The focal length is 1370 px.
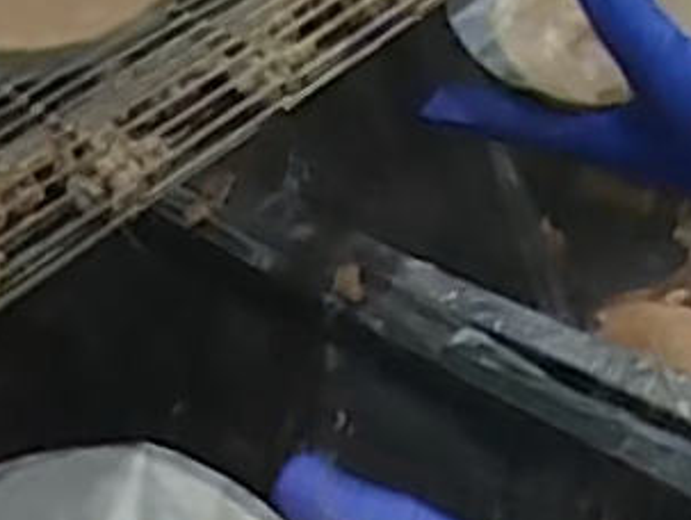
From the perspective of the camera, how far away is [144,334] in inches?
27.18

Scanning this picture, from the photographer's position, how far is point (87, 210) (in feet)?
1.28

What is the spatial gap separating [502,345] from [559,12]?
0.451ft

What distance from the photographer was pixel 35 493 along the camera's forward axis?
32.9 cm

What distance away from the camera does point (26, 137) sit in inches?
15.82

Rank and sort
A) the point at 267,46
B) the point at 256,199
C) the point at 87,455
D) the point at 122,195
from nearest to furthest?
the point at 87,455 → the point at 122,195 → the point at 267,46 → the point at 256,199

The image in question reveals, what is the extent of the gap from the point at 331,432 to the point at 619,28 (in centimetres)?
25.0

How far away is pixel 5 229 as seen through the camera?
0.39 m

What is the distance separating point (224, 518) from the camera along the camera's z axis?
33.1cm

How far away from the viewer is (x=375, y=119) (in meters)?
0.85

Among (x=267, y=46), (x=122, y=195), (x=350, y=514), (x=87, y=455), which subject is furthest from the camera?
(x=267, y=46)

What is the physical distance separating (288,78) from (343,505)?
177 mm

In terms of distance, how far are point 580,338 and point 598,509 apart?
0.215 feet

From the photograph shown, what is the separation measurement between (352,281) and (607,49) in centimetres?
17.2

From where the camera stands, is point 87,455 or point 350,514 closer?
point 350,514

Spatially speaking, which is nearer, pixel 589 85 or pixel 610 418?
pixel 589 85

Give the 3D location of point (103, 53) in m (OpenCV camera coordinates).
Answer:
(-0.077, -0.065, 0.427)

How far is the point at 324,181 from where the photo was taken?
34.34 inches

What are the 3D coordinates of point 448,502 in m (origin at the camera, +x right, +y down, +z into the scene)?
(0.044, 0.104, 0.595)

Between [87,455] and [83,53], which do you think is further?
[83,53]

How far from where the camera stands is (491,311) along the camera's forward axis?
56.7 cm

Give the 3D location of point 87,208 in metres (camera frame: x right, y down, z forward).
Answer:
(-0.074, -0.015, 0.389)

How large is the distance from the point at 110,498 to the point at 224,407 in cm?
34.9
